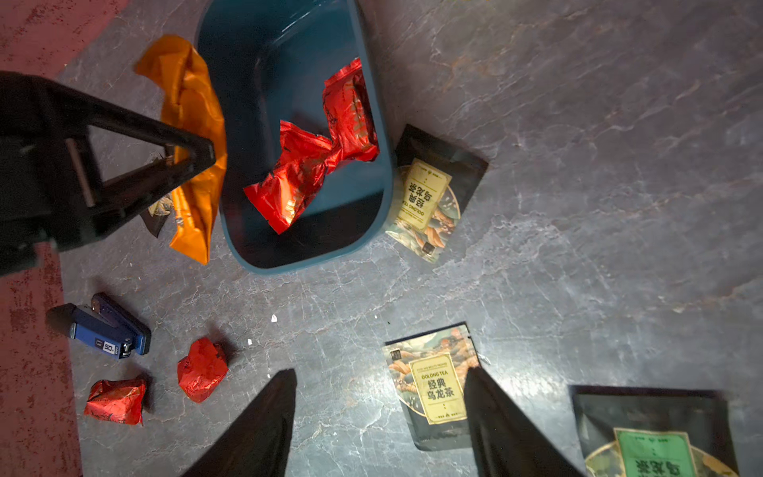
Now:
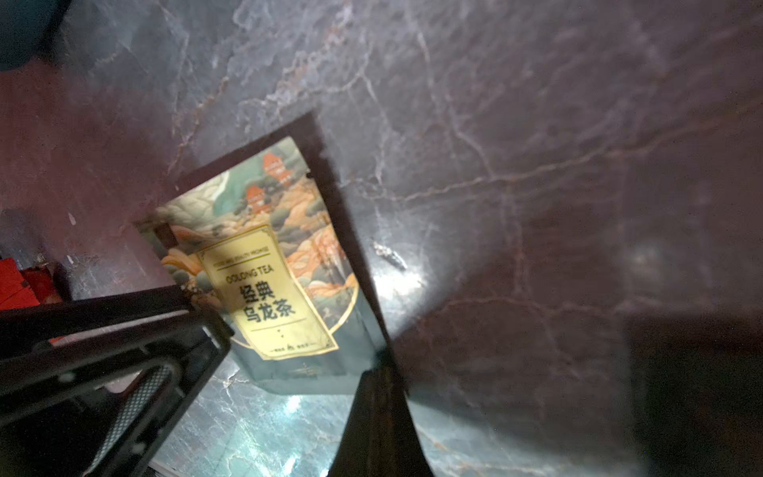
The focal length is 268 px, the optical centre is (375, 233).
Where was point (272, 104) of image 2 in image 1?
[442, 298]
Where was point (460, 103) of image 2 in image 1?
[511, 314]
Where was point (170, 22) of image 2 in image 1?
[401, 262]
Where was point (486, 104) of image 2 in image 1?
[519, 316]
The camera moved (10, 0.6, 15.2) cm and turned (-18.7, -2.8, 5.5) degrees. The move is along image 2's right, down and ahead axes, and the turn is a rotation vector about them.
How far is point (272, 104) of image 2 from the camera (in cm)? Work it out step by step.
In image 1: (442, 298)
Lens distortion: small, but non-square pixels can throw off triangulation
Depth by eye ~ 8.0 cm
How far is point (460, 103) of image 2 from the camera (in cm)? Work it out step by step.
In image 1: (511, 314)
Lens distortion: small, but non-square pixels can throw off triangulation
Depth by eye ~ 5.9 cm
